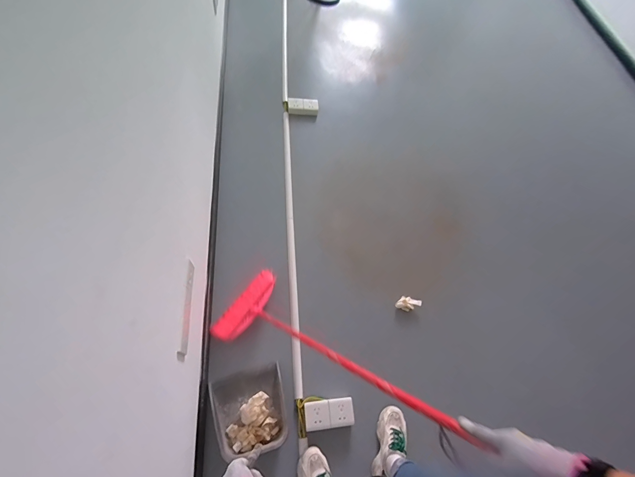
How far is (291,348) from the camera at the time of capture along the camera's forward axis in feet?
3.925

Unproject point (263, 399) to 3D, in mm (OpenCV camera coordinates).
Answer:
(-194, 579, 1091)

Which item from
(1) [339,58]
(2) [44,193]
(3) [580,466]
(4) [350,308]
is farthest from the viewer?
(1) [339,58]

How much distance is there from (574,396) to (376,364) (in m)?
1.092

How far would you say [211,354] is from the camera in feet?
3.754

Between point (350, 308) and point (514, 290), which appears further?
point (514, 290)

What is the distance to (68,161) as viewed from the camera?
1.041 meters

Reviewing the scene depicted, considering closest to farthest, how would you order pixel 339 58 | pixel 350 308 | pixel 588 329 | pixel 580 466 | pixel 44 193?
pixel 580 466 → pixel 44 193 → pixel 350 308 → pixel 588 329 → pixel 339 58

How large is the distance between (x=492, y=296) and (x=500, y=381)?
18.13 inches

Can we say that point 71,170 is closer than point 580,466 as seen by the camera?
No

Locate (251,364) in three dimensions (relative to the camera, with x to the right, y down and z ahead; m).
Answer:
(-0.250, 0.478, 1.155)

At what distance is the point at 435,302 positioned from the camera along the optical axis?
1.857 metres

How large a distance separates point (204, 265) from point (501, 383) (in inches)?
66.23

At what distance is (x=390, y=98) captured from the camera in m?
2.164

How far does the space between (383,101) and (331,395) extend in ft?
6.199

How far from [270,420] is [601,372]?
166.5 centimetres

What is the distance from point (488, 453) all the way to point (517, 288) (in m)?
1.473

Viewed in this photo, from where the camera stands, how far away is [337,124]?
79.74 inches

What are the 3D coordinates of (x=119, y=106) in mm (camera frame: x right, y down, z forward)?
(-792, -530, 1218)

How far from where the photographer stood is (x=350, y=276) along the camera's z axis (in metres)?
1.435

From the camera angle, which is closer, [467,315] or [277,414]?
[277,414]

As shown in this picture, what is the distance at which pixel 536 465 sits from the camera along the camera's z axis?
1.389 feet

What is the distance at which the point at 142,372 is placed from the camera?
0.932 meters
